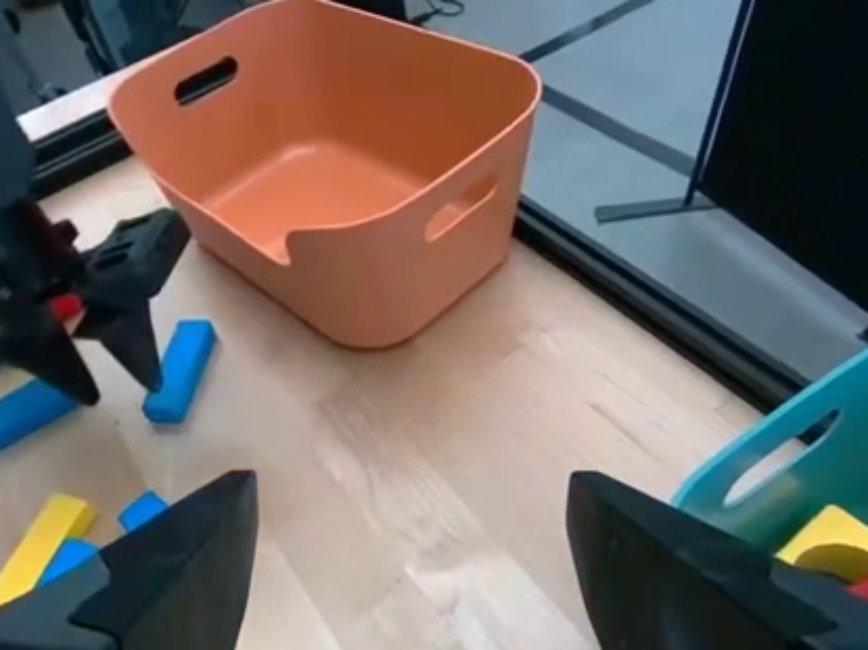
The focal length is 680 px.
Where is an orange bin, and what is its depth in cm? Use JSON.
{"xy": [325, 126], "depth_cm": 57.2}
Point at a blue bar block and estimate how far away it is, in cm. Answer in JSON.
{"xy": [189, 347], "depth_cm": 44.8}
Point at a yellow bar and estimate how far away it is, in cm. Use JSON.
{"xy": [63, 519], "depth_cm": 38.3}
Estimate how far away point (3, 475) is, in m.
0.43
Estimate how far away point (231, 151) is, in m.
0.55
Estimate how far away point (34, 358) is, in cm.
37.9
